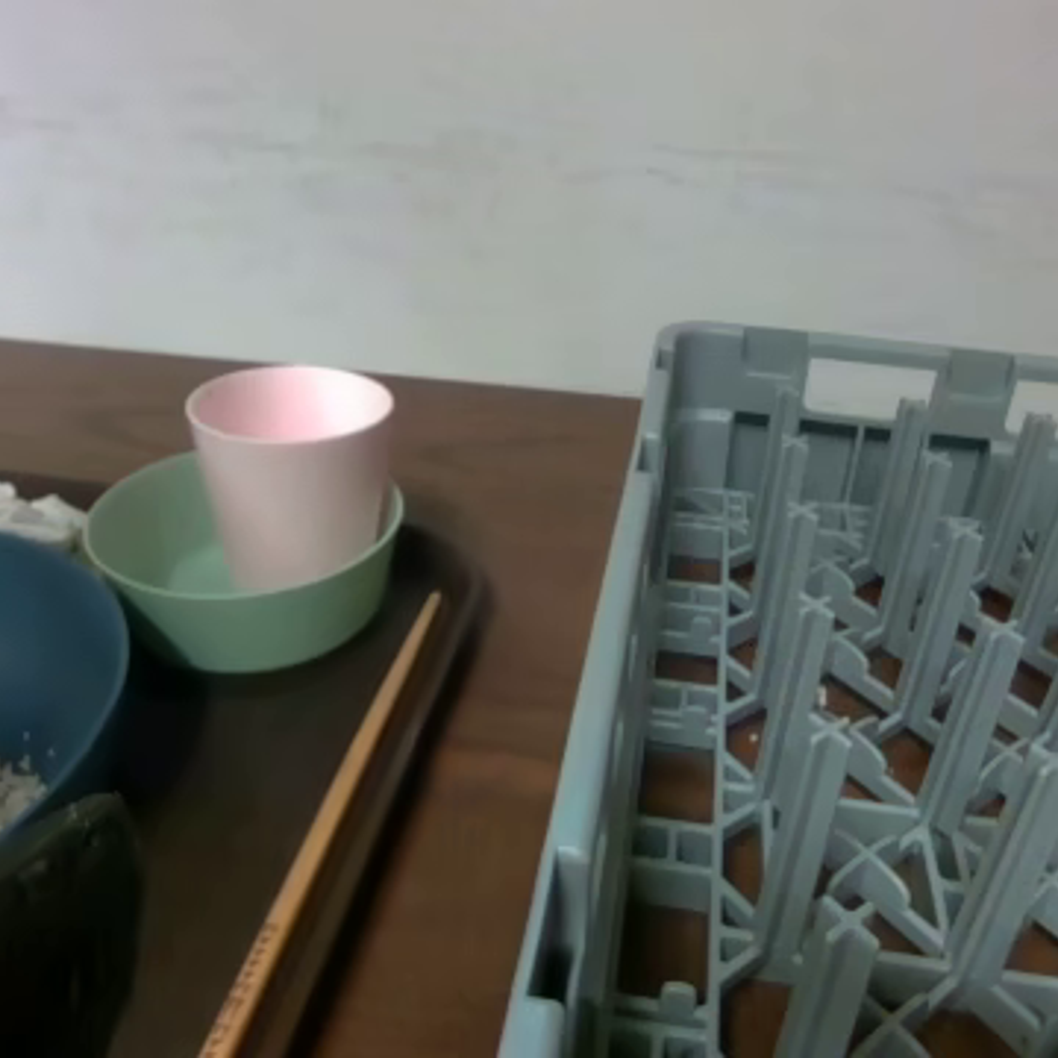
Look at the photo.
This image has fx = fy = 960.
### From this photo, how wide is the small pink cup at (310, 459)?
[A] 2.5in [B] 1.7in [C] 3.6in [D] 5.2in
[A] 2.5in

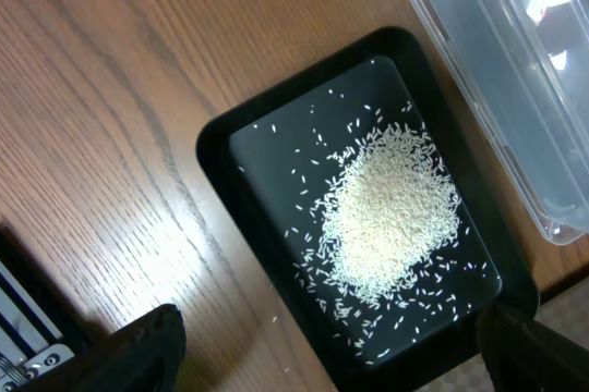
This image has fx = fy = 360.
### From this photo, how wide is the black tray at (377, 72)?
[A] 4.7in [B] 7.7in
[B] 7.7in

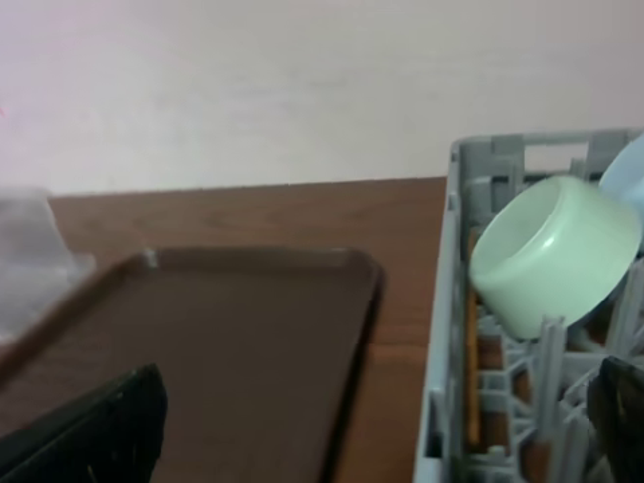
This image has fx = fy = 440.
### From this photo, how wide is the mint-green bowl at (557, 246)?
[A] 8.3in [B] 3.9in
[B] 3.9in

